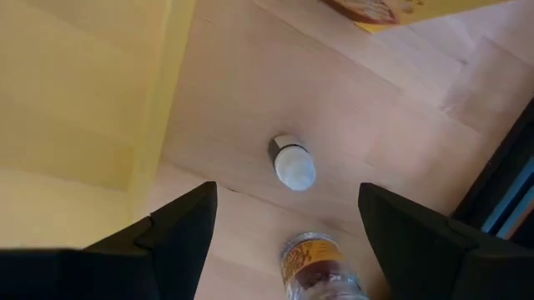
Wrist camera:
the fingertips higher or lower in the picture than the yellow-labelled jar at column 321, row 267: Higher
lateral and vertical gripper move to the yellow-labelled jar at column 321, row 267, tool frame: Right: 1.9 centimeters, down: 5.4 centimeters
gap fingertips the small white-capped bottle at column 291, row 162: 1.5 centimeters
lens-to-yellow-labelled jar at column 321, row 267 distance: 14.4 centimeters
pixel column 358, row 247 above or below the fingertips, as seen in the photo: Below
